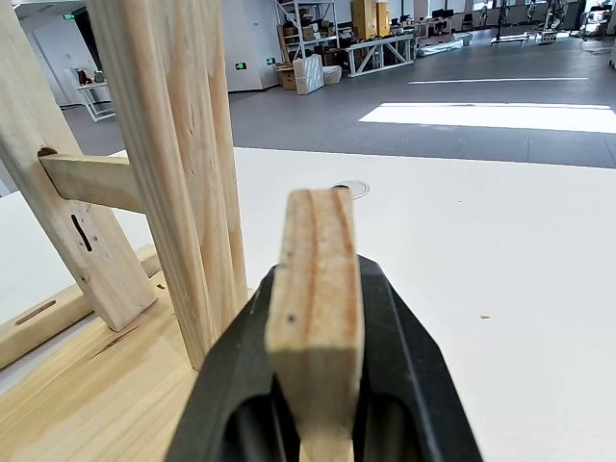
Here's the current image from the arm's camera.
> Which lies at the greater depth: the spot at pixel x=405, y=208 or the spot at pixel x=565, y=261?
The spot at pixel x=405, y=208 is the farther one.
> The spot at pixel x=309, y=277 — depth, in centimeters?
6.5 cm.
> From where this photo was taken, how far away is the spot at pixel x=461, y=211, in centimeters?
Around 32.3 cm.
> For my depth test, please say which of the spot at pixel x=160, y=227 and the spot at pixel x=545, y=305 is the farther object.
That's the spot at pixel x=545, y=305.
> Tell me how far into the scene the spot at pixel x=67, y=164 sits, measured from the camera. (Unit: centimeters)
About 15.9 cm.
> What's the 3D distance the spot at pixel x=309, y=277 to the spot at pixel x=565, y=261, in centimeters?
Roughly 27.0 cm.
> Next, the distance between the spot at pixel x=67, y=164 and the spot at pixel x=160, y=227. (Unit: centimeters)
9.1 cm
